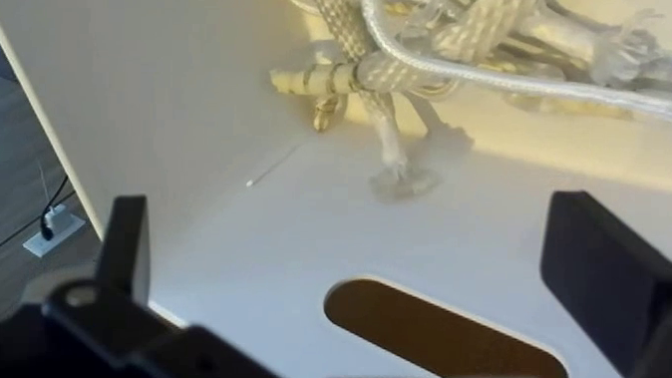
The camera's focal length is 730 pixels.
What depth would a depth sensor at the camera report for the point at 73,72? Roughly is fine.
31 cm
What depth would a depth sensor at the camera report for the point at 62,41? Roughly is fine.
30 cm
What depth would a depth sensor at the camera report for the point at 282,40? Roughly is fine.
39 cm
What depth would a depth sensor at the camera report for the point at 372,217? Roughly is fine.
35 cm
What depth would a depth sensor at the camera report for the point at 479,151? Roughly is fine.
36 cm
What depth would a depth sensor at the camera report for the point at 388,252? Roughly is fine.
33 cm
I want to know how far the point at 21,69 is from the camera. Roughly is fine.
29 cm
